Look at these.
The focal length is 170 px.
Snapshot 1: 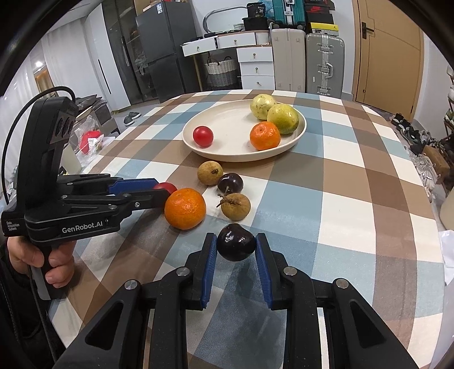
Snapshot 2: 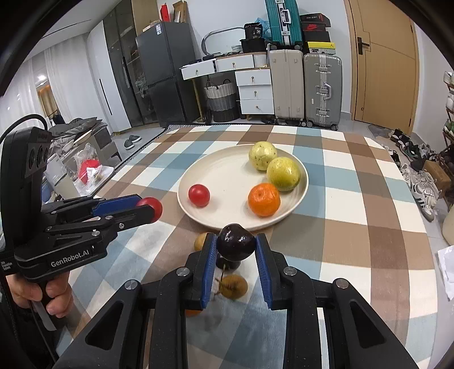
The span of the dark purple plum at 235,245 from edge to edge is 3 centimetres.
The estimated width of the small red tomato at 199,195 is 4 centimetres.
